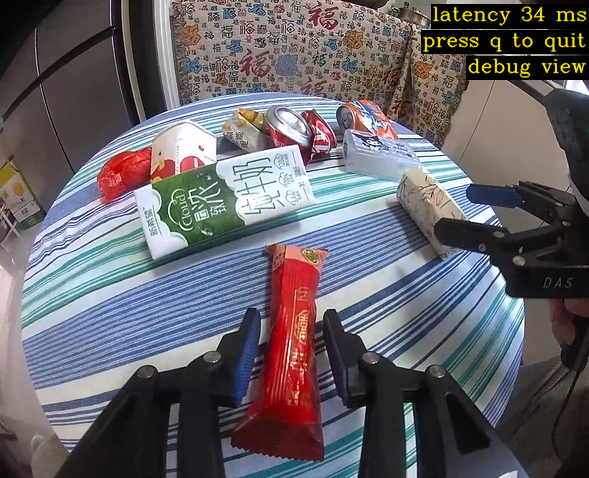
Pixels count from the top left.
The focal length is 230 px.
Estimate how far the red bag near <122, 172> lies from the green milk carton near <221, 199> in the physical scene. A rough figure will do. 147 mm
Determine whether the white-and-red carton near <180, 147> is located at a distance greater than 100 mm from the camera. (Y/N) Y
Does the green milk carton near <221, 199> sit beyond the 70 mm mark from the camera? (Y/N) Y
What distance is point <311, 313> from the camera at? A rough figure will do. 123 mm
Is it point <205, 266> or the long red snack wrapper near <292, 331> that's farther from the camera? point <205, 266>
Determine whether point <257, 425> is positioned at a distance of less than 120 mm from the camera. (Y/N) Y
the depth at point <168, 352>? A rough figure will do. 116 mm
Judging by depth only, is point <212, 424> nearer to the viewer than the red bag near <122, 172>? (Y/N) Y
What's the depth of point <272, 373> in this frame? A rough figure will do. 97 mm
